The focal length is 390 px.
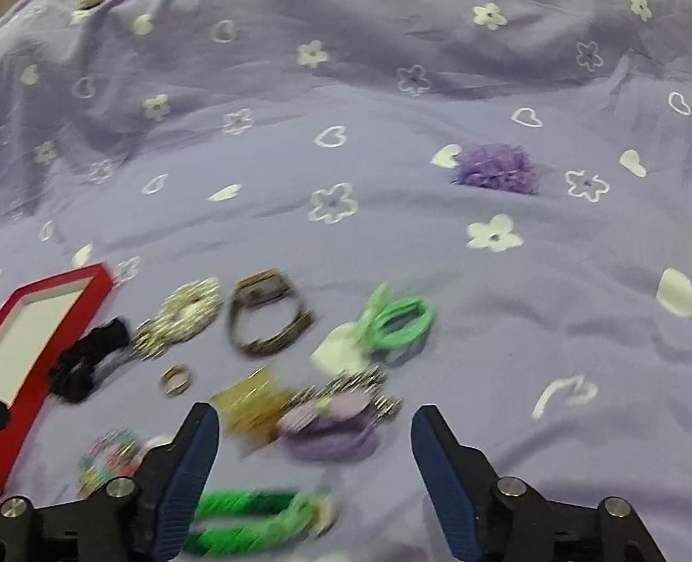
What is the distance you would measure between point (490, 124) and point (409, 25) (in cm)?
16.6

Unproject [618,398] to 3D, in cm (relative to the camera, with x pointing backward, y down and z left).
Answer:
(-15.3, 5.4, -13.6)

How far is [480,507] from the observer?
68mm

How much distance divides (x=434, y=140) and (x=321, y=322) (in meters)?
0.259

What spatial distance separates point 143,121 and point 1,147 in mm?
346

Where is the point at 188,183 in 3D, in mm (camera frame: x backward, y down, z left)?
(-452, -125, 194)

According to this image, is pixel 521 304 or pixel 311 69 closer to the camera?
pixel 521 304

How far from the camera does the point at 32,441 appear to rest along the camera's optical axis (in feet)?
0.729

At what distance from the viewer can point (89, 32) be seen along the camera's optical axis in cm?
43.6

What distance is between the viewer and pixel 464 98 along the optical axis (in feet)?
1.444

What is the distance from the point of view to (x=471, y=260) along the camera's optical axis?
0.875 ft

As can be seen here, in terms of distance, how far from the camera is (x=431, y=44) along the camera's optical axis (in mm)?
421

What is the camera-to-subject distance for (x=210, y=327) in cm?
28.0

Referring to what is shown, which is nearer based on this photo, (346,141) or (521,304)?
(521,304)

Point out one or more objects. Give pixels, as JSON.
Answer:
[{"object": "green hair tie", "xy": [398, 322]}, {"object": "green band", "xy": [253, 528]}, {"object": "purple hair tie", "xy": [335, 431]}]

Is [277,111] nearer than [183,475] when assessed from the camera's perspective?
No

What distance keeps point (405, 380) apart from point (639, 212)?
0.811ft

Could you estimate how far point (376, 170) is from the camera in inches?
15.55
